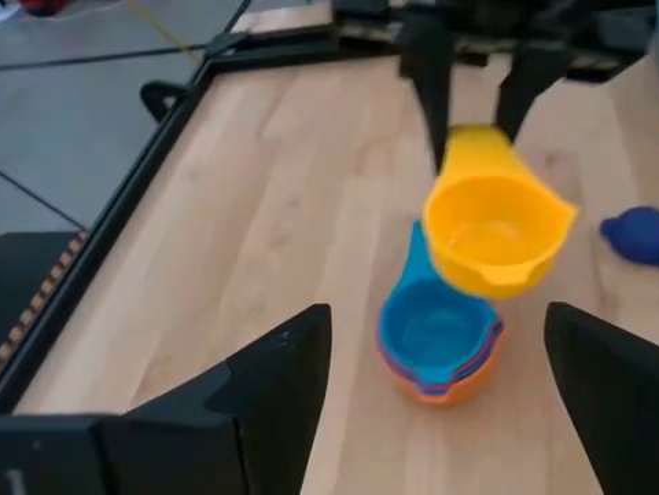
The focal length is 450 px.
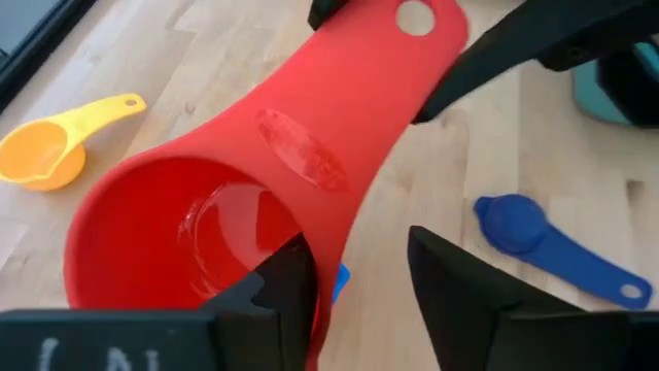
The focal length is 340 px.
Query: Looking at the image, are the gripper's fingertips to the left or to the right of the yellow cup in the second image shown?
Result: right
